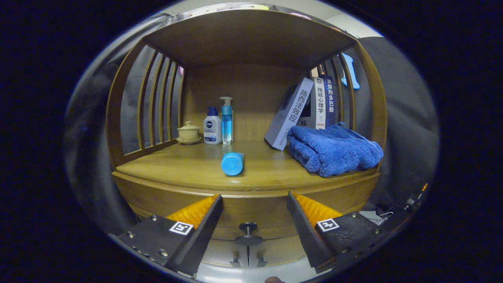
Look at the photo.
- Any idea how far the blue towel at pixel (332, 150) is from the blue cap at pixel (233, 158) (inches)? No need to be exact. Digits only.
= 6
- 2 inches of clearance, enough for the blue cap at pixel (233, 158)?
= Yes
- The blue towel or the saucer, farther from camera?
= saucer
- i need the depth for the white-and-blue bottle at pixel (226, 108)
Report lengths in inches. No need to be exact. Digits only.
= 16
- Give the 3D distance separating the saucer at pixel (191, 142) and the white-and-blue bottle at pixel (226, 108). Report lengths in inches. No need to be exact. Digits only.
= 7
